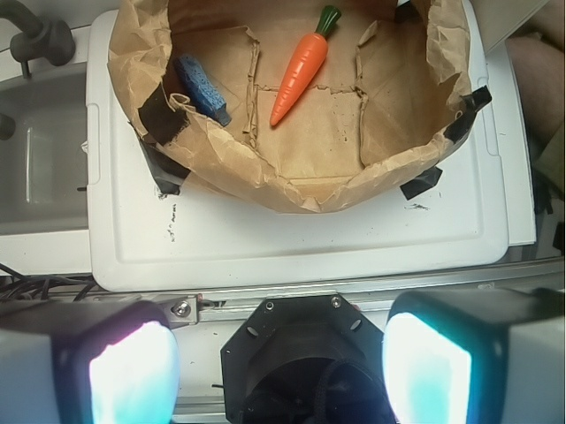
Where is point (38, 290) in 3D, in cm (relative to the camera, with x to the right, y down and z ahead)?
(-25.1, 8.1, 29.9)

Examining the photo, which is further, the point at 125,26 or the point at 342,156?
the point at 342,156

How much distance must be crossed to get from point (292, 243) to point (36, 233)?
278 mm

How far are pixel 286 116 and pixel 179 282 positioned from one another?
0.19m

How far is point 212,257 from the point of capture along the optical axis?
0.27 meters

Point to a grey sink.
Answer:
(44,159)

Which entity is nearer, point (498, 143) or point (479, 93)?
point (479, 93)

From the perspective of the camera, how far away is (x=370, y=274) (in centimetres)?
26.7

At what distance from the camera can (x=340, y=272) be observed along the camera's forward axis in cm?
26.7

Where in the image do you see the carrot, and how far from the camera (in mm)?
(300,70), 266 mm

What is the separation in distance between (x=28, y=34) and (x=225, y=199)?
26.1cm

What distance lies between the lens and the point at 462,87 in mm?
171

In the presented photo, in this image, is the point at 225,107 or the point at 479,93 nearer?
the point at 479,93

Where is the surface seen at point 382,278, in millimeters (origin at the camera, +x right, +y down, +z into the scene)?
(105, 58, 268)

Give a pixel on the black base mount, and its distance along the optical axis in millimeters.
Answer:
(305, 354), 189 millimeters

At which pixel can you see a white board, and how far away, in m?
(292, 239), 0.271 m

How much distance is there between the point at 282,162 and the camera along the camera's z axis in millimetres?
277

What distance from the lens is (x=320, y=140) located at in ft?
0.92

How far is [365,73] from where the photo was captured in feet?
0.91

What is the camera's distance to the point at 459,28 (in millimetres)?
178

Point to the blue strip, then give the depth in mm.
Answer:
(202, 84), 256 mm

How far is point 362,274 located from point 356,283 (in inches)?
0.40
